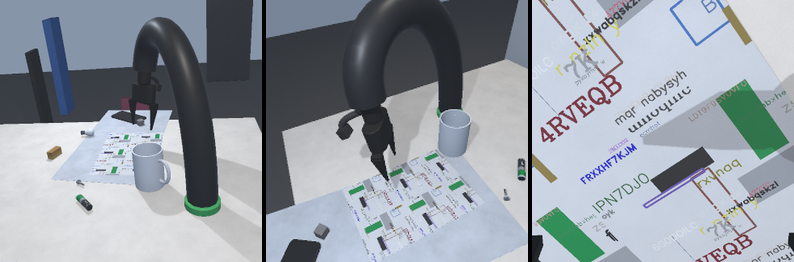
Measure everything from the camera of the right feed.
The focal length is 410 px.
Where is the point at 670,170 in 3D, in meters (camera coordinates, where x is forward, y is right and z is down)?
(0.210, 0.004, 0.020)

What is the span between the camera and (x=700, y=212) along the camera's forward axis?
0.222 meters

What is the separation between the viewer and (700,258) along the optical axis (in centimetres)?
23.7

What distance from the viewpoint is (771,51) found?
0.614 feet

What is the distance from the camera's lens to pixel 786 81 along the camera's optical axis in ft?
0.636

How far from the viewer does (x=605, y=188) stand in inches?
8.36

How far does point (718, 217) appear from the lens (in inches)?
8.84

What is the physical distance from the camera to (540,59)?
0.591 ft

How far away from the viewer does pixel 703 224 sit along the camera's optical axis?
22.6 centimetres

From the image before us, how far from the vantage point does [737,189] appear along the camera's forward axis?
21.7cm

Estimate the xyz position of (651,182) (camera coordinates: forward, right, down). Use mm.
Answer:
(212, -6, 27)
